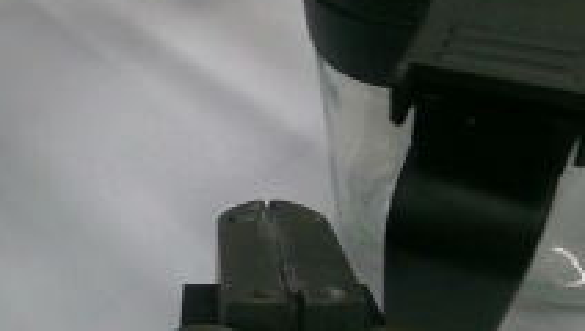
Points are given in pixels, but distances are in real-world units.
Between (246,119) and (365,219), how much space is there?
2.05 inches

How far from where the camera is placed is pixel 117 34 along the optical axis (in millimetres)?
219

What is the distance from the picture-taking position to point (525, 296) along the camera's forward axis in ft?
0.479

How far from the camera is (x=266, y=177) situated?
176 mm

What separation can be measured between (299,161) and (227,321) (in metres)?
0.104

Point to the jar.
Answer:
[547,100]

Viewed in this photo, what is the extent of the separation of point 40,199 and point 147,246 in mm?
43

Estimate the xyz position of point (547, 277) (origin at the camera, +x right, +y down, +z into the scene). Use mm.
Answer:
(60, 27, 148)

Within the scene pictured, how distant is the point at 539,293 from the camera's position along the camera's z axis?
0.479 ft

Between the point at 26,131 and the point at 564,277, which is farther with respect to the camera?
the point at 26,131

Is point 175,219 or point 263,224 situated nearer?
point 263,224

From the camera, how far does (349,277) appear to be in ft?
0.270

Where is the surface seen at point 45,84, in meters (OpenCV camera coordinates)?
(-0.089, -0.030, 0.211)

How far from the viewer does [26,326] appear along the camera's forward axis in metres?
0.160

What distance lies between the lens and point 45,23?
0.754 ft

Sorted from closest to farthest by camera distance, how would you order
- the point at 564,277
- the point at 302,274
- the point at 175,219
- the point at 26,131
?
the point at 302,274, the point at 564,277, the point at 175,219, the point at 26,131

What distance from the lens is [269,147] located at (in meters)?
0.182

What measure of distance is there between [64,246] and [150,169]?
35mm
